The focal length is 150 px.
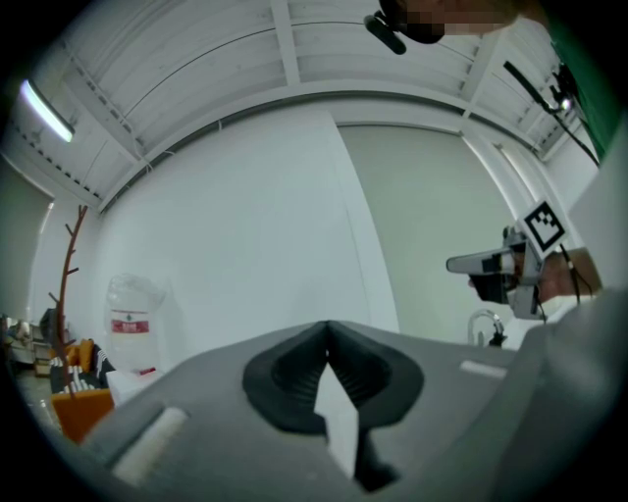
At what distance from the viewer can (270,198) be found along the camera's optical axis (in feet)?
2.107

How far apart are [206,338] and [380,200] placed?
1070 millimetres

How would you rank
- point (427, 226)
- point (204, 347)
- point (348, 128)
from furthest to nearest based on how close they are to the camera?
point (348, 128)
point (427, 226)
point (204, 347)

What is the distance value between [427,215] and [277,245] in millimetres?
818

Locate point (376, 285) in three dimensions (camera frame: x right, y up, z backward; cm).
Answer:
(20.3, -12.4, -48.6)

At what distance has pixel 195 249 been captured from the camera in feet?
1.957

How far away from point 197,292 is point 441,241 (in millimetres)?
1220

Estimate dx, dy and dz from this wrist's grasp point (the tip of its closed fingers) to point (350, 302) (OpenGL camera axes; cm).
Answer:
(10.4, -12.3, -36.7)

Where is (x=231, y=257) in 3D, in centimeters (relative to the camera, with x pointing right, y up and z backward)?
(-36.0, -3.0, -56.6)

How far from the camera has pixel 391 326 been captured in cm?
43.8

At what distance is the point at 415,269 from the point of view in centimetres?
63.8

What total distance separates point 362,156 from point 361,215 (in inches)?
24.15

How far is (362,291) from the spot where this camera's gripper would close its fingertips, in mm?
412

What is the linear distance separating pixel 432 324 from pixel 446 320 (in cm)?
9.1

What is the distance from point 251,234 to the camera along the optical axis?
23.24 inches

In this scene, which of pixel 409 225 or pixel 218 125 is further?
pixel 218 125

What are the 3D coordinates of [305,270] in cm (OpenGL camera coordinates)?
(-4.3, -7.2, -52.5)

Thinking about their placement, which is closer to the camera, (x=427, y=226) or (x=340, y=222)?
(x=340, y=222)

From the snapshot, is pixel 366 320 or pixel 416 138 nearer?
pixel 366 320

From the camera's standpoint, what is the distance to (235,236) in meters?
0.595

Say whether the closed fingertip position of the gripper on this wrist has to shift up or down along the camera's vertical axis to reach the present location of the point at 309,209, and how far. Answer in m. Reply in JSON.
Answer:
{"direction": "up", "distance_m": 0.224}

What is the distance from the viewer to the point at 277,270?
533 mm

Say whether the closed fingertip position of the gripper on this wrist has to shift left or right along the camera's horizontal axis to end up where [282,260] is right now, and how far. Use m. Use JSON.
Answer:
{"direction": "left", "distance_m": 0.141}

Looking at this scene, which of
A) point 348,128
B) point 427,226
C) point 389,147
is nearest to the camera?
point 427,226

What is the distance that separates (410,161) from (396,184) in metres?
0.302

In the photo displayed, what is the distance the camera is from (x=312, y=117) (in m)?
0.875

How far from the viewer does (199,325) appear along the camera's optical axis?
19.01 inches
